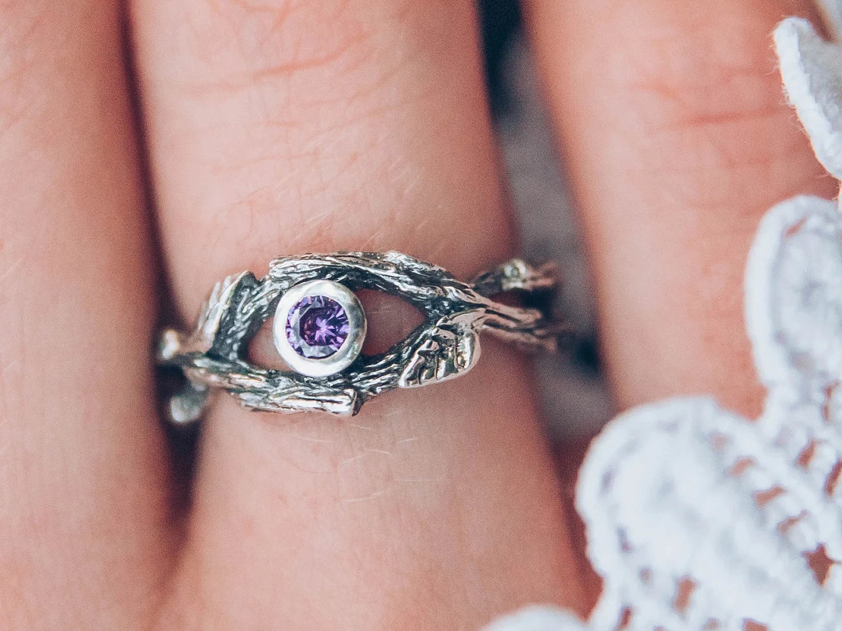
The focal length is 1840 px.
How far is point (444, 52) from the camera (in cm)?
9.8
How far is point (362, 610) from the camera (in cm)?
9.5
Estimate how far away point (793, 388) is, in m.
0.09
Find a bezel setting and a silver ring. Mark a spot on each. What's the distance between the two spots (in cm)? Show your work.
Bezel setting: at (336, 355), depth: about 9.1 cm
Silver ring: at (343, 332), depth: about 9.1 cm
Offset across the image: about 0.1 cm
Depth offset = 9.1 - 9.1 = 0.0 cm
Distance = sqrt(offset across the image^2 + depth offset^2) = sqrt(0.1^2 + 0.0^2) = 0.1 cm
